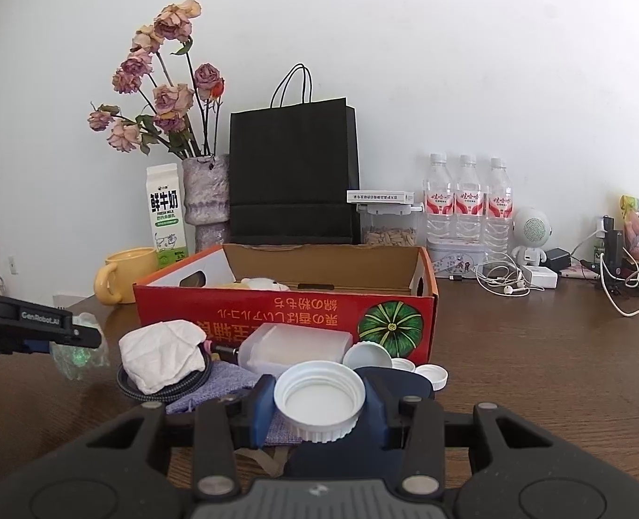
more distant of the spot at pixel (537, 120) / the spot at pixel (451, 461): The spot at pixel (537, 120).
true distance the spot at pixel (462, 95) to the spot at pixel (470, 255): 34.8 cm.
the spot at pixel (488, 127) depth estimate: 63.7 cm.
